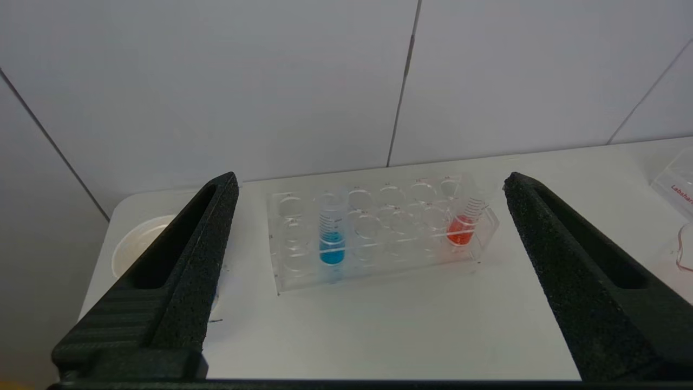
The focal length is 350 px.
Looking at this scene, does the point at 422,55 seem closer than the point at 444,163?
Yes

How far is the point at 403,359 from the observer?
34.4 cm

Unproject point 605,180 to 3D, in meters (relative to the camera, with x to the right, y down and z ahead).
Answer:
(0.408, -0.019, 0.538)

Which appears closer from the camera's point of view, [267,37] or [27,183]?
[267,37]

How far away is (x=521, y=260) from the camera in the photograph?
43.1 centimetres

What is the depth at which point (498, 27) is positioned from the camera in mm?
390

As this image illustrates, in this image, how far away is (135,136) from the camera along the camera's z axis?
0.401m

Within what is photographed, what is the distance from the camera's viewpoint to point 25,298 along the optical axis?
60.6 cm

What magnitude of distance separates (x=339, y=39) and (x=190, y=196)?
0.923 ft

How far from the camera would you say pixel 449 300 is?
39.1cm

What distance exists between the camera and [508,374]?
0.337 meters

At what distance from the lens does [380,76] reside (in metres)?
0.406

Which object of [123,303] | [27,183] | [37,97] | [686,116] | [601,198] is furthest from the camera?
[686,116]

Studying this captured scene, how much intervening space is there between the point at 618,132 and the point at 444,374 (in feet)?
1.711

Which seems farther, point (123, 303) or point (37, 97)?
point (37, 97)

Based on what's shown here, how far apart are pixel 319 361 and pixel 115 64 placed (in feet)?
1.154

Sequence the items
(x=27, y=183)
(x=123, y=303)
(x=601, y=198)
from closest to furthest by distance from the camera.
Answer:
1. (x=123, y=303)
2. (x=27, y=183)
3. (x=601, y=198)

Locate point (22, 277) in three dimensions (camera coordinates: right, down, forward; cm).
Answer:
(-52.0, 13.7, 56.2)

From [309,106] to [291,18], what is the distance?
105mm

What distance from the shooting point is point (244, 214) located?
0.461 metres

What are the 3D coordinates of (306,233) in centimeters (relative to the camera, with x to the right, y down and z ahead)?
(-3.8, 4.2, 35.8)

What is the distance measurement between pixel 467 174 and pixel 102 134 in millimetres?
488

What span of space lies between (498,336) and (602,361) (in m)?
0.331
